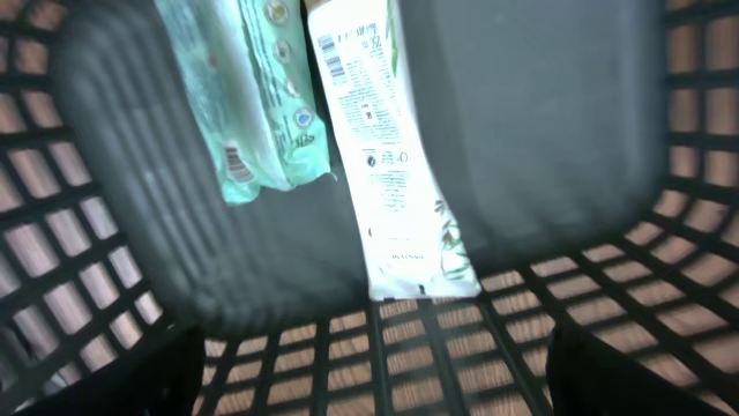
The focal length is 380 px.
Do you need to move left to be aligned with the packet at 237,41? Yes or no?
yes

Report the distance the packet at 237,41 lies ahead of the fingertips along the gripper's heading. [centimetres] A rough figure will do. Leave out the unit.
14

